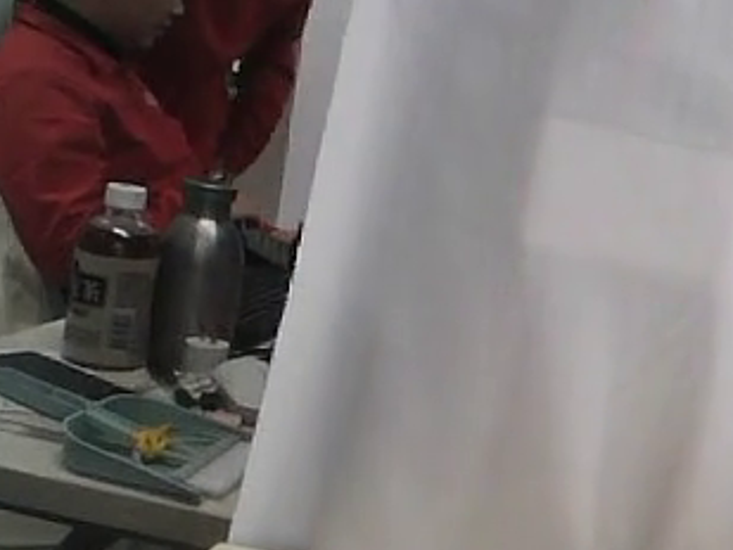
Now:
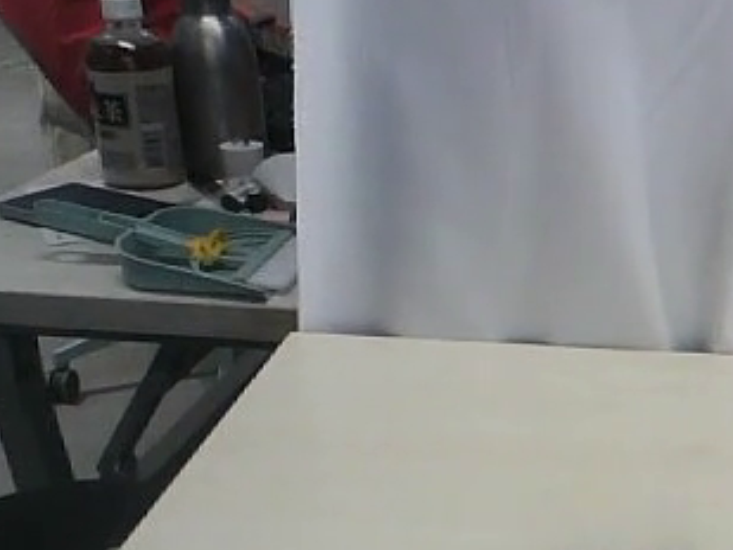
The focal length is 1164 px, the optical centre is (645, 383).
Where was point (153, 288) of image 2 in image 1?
[89, 472]
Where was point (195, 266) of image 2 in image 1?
[137, 458]
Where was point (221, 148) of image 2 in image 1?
[187, 342]
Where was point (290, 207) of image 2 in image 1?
[244, 413]
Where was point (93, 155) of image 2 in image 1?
[57, 325]
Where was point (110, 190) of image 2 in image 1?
[67, 365]
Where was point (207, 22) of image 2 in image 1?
[204, 224]
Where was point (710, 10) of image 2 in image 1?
[685, 314]
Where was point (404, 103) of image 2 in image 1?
[384, 344]
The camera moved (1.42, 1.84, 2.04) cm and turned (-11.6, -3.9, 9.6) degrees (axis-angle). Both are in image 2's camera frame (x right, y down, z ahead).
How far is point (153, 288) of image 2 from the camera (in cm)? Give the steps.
Same point in image 1: (89, 472)
Lens distortion: small
Without the rotation = (89, 472) rotated by (11.6, 3.9, -9.6) degrees = (187, 320)
Disparity in x = 187 - 153 = 34 px
Pixels from centre = 187 - 645 = -458 px
Depth = (focal length * move right - pixels from centre * move ahead) / disparity = (1164 * 1.42 - (-458) * 2.04) / 34 = (1652.88 - (-934.32)) / 34 = 2587.2 / 34 = 76.1 cm
